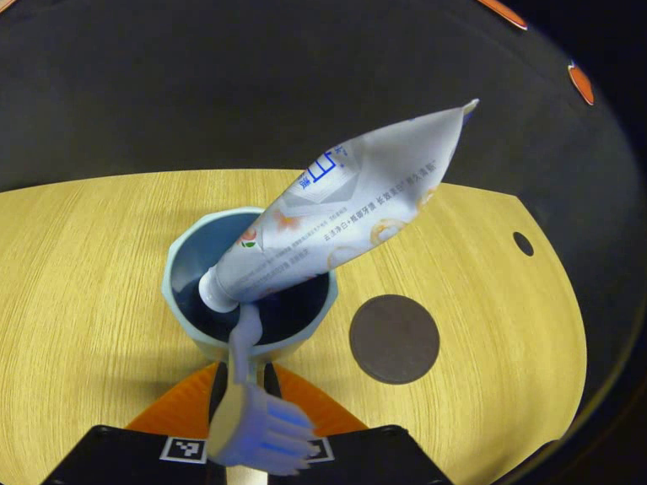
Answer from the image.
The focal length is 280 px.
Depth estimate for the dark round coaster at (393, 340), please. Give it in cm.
23.9
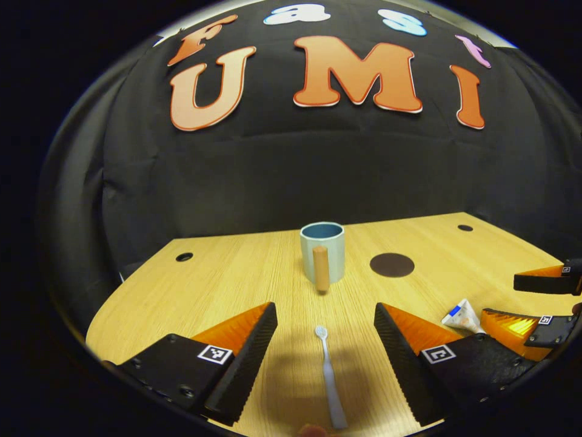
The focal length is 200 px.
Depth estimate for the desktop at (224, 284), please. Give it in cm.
32.1
